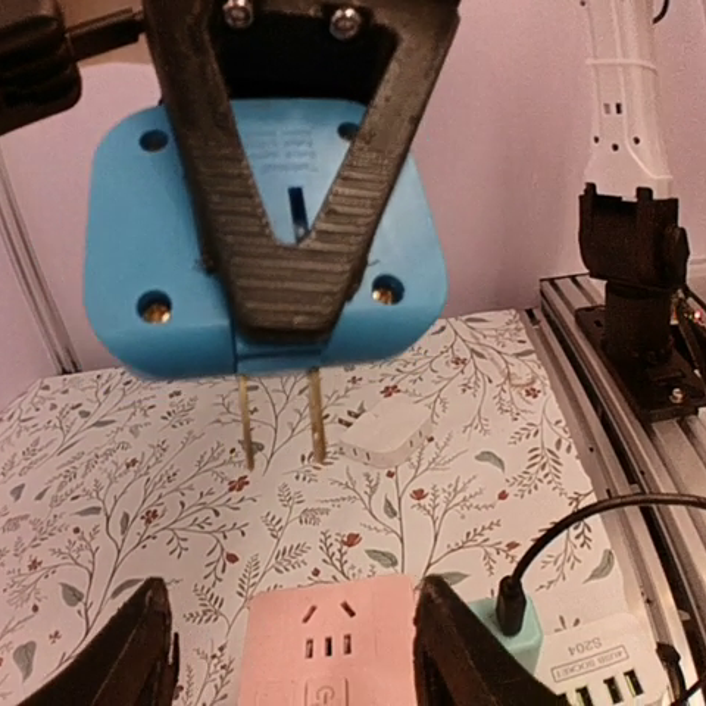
Sideways move to line up with the blue plug at (158,309), please. (in cm) Round it. Probably 2 cm to the left.
depth from camera for the blue plug at (158,309)
(in cm) Round it. Roughly 8 cm from the viewpoint.
